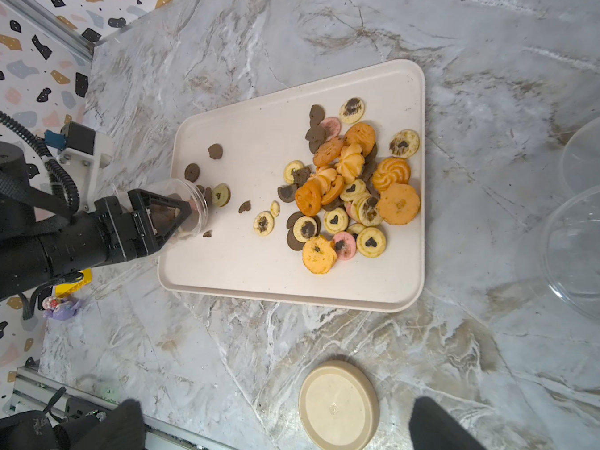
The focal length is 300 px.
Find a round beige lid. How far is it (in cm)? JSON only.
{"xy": [339, 406], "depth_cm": 30.5}
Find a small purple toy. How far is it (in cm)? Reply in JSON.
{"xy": [59, 307], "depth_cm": 56.6}
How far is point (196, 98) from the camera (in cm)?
51.9
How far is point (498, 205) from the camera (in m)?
0.29
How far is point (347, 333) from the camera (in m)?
0.33
